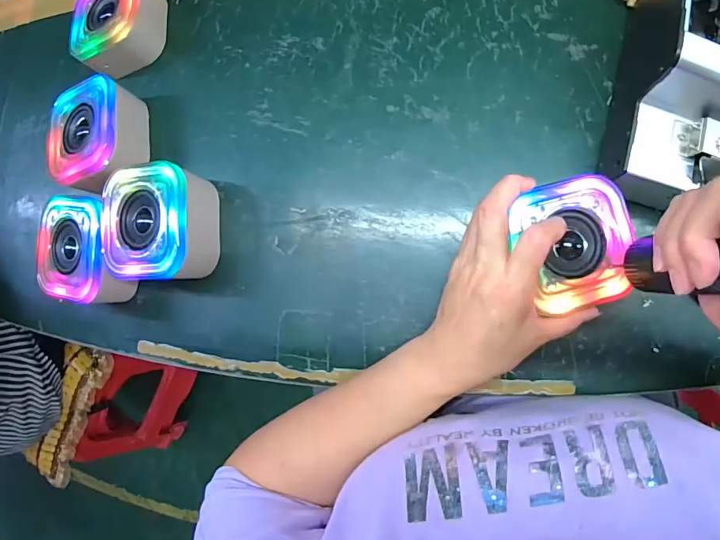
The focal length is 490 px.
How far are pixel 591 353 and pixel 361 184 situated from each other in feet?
0.77

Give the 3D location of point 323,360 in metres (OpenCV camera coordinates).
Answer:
(-0.033, 0.074, 0.400)

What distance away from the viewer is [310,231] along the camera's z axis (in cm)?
40.3

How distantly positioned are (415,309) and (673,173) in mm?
221

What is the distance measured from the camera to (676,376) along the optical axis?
34.2 centimetres

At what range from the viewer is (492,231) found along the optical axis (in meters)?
0.29

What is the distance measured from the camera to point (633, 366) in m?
0.35

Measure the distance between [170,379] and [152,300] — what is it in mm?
654

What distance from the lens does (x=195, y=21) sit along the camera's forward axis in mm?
435

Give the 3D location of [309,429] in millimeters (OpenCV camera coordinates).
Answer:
(-43, 116, 347)

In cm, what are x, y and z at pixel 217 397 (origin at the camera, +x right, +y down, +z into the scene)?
(-36.4, 30.7, 112.9)

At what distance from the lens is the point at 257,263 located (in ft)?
1.36

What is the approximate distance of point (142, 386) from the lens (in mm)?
954

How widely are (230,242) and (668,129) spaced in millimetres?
363

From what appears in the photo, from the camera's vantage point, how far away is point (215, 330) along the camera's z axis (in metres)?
0.42

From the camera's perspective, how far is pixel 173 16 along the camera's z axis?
441 mm
